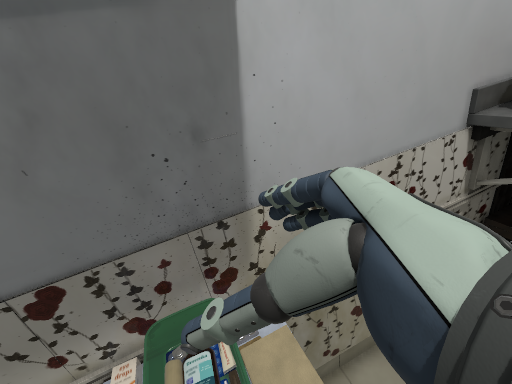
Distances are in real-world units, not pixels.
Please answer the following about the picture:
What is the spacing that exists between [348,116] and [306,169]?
138 mm

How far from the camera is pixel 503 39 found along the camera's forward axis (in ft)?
1.991

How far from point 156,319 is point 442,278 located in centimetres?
55.5

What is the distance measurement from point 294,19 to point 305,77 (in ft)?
0.294

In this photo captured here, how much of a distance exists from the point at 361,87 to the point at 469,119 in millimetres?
385

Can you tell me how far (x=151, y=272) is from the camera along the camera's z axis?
45.5cm

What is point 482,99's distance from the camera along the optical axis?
0.633m

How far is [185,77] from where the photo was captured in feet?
1.218

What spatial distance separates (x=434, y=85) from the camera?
22.53 inches

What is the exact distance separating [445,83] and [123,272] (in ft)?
2.619

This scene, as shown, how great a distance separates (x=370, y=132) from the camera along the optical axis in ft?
1.797

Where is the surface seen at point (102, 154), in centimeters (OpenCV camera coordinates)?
(-22.6, -5.5, 36.5)

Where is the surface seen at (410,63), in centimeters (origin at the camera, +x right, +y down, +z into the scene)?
(32.6, -27.1, 52.3)

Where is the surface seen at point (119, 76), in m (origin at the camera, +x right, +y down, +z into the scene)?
(-0.187, -0.158, 0.340)

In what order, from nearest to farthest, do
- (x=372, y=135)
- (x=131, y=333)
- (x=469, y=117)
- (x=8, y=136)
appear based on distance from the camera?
(x=8, y=136), (x=131, y=333), (x=372, y=135), (x=469, y=117)

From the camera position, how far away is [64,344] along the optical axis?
0.439 meters

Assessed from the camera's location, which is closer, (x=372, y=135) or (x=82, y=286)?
(x=82, y=286)

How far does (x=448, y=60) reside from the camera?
562mm

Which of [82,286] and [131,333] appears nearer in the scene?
[82,286]

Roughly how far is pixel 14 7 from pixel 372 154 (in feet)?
2.061

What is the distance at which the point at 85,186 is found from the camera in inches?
14.60

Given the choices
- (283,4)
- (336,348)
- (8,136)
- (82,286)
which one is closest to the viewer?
(8,136)

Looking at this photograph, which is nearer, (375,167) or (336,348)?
(375,167)
